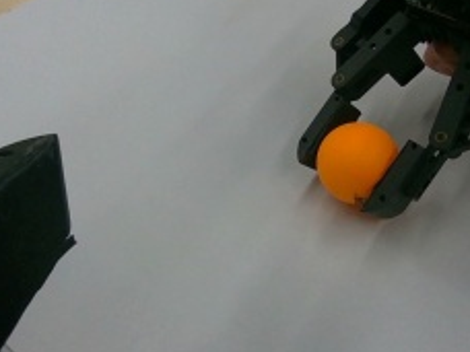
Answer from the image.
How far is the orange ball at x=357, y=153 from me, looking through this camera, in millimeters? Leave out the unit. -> 210
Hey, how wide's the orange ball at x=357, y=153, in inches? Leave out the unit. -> 1.3
